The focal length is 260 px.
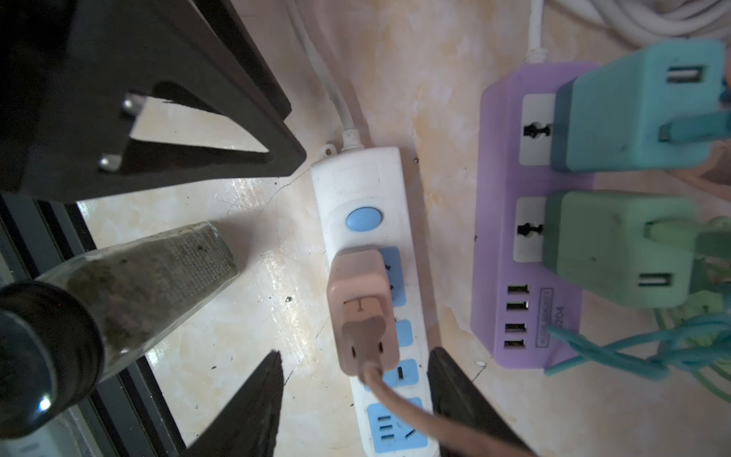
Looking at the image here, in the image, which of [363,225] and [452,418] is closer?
[452,418]

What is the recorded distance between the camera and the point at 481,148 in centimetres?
16.1

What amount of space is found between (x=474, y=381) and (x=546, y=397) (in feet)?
0.175

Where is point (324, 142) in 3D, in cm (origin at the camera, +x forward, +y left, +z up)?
(16.7, 2.0, 4.5)

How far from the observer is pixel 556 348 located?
0.484 feet

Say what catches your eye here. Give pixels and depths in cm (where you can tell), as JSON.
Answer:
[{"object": "white strip", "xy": [358, 178], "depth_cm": 13.9}, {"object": "cable", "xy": [398, 412]}]

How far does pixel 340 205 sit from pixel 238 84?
77mm

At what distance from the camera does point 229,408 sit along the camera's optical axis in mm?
68

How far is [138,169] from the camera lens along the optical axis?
0.083 meters

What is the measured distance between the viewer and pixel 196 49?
0.061 meters

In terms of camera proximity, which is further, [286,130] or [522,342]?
[522,342]

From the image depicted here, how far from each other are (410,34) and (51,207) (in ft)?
0.871

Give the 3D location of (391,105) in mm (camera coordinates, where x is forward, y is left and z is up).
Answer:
(162, -23, 66)

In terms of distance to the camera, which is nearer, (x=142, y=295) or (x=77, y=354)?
(x=77, y=354)

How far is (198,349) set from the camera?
0.620 ft

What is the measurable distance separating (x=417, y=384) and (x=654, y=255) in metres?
0.126

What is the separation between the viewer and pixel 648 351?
179mm

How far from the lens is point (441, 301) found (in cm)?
17.8
